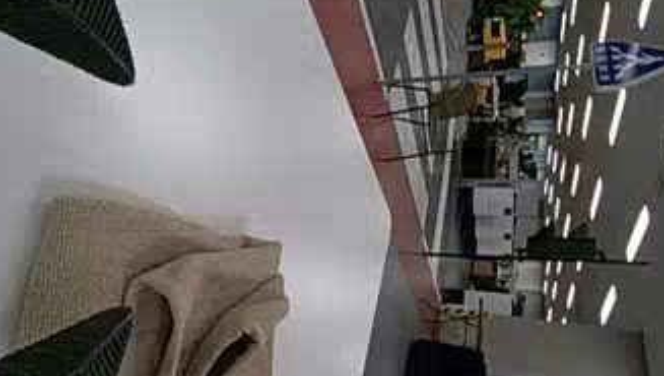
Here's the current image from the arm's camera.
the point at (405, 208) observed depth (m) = 4.60
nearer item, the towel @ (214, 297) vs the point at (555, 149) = towel @ (214, 297)
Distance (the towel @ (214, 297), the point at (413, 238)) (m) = 4.81
